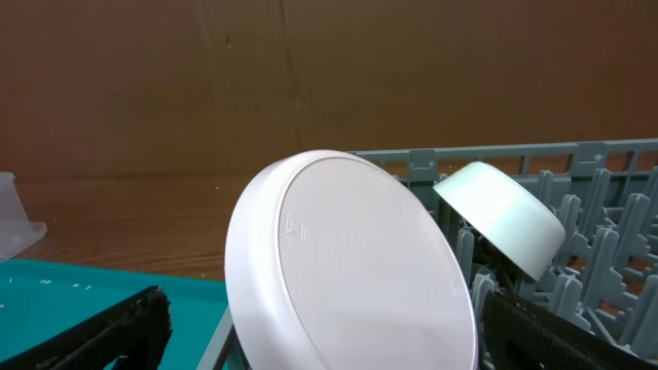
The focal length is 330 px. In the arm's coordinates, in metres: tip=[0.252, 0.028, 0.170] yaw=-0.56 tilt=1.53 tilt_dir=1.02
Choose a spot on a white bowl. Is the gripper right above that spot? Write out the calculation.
White bowl: pixel (515, 221)
Spot straight below the gripper: below the image
Offset right in the image ≈ 0.136 m
Offset up in the image ≈ 0.147 m
Image right, in the arm's axes = (cos(yaw), sin(yaw)) = (cos(-0.56), sin(-0.56)) = (0.847, -0.531)
Image up, in the arm's axes = (-sin(yaw), cos(yaw)) = (0.531, 0.847)
Move = offset right * image right + offset up * image up = 0.136 * (0.847, -0.531) + 0.147 * (0.531, 0.847) = (0.193, 0.052) m
Target = tip + move = (0.252, 0.028) + (0.193, 0.052) = (0.445, 0.080) m
Distance to move = sqrt(0.193^2 + 0.052^2) = 0.200 m
Lined up (within 0.02 m)? 0.200 >= 0.02, so no
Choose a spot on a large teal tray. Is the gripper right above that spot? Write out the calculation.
Large teal tray: pixel (44, 307)
Spot straight below the gripper: below the image
Offset right in the image ≈ -0.333 m
Offset up in the image ≈ 0.192 m
Image right, in the arm's axes = (cos(yaw), sin(yaw)) = (cos(-0.56), sin(-0.56)) = (0.847, -0.531)
Image up, in the arm's axes = (-sin(yaw), cos(yaw)) = (0.531, 0.847)
Move = offset right * image right + offset up * image up = -0.333 * (0.847, -0.531) + 0.192 * (0.531, 0.847) = (-0.180, 0.339) m
Target = tip + move = (0.252, 0.028) + (-0.180, 0.339) = (0.072, 0.367) m
Distance to move = sqrt((-0.180)^2 + 0.339^2) = 0.384 m
Lined up (within 0.02 m)? 0.384 >= 0.02, so no
